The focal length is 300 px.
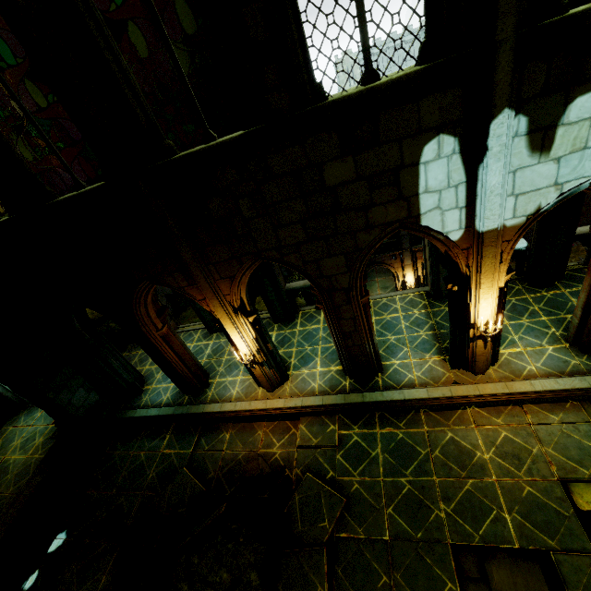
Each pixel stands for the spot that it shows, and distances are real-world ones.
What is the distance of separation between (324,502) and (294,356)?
14.8 feet

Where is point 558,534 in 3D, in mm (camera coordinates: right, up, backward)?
(4751, -4317, -5344)

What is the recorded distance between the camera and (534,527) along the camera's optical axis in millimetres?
5500

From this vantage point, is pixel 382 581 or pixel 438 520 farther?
pixel 438 520

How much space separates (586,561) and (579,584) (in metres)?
0.40

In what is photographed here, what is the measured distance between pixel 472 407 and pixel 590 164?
562 cm

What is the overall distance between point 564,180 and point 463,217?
153cm

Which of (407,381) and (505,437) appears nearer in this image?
(505,437)

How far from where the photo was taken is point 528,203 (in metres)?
5.11

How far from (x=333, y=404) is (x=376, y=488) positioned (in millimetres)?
2201

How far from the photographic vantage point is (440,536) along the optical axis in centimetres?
577

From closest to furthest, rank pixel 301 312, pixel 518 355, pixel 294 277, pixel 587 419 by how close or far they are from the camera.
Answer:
1. pixel 587 419
2. pixel 518 355
3. pixel 301 312
4. pixel 294 277

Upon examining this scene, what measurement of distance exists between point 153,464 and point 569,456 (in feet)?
34.8

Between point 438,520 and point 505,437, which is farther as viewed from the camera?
point 505,437

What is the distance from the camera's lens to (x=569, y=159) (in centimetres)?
464

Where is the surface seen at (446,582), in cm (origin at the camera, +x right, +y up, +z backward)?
(271, -515, -530)

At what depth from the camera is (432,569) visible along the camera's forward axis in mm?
5480

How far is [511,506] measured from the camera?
5.82 meters

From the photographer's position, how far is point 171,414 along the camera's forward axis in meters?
9.91

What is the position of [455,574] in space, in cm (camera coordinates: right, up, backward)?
(290, -506, -535)

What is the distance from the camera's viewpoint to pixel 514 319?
345 inches

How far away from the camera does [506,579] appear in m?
5.16

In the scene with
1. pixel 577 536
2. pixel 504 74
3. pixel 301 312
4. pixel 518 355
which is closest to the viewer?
pixel 504 74
